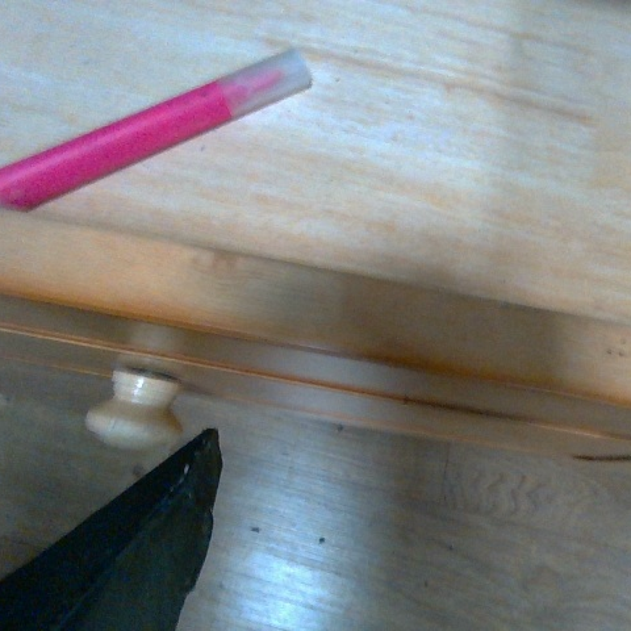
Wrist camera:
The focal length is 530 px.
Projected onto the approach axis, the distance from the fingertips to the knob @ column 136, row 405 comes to 3 centimeters.
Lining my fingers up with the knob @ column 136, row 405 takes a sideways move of 7 centimeters to the left.
